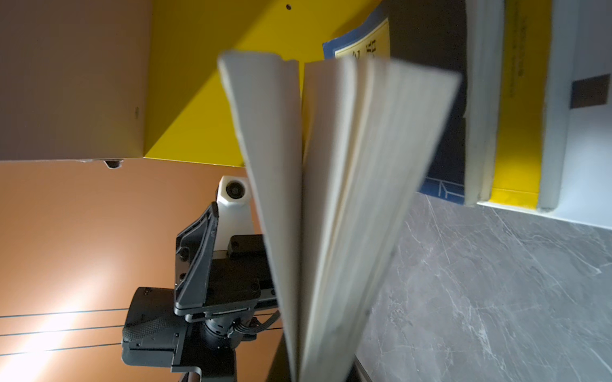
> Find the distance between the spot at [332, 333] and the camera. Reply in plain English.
From the viewpoint of this photo, the spot at [332, 333] is 66 mm away.
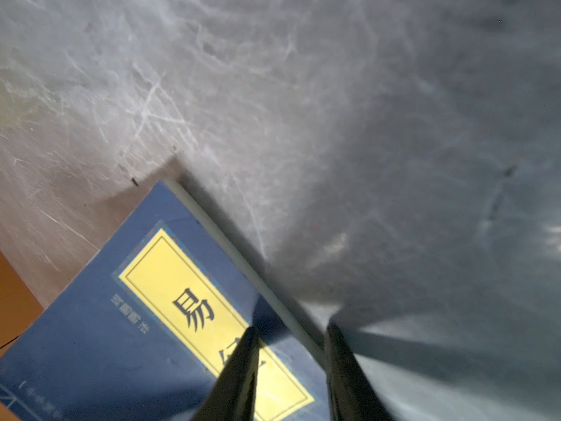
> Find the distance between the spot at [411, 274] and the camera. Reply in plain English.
From the viewpoint of this photo, the spot at [411, 274] is 67 mm away.
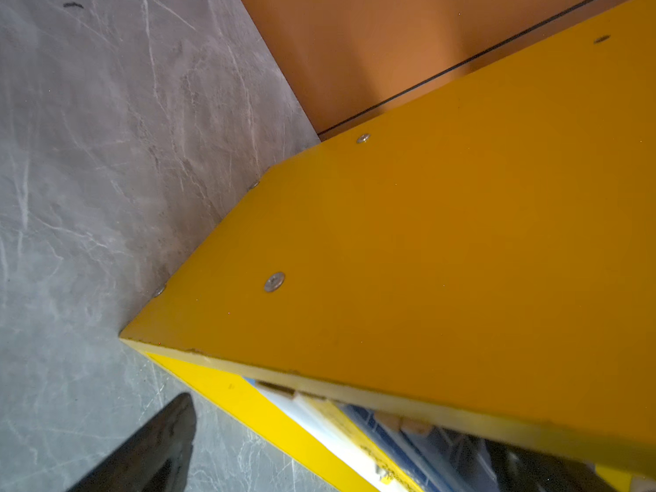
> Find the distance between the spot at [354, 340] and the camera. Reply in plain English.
From the viewpoint of this photo, the spot at [354, 340] is 88 mm away.
